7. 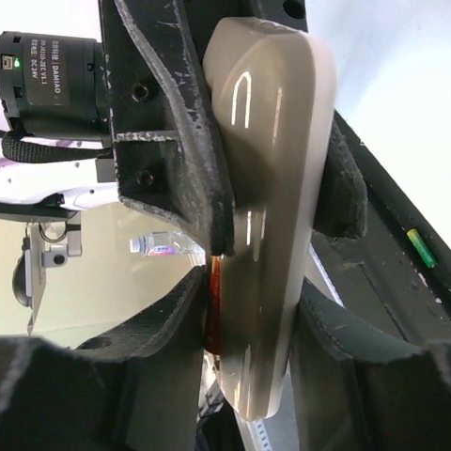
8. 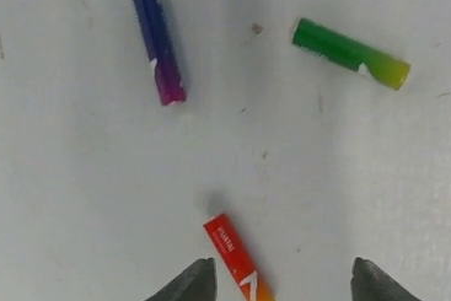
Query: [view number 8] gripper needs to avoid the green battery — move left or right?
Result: left
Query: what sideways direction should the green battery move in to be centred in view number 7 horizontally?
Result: left
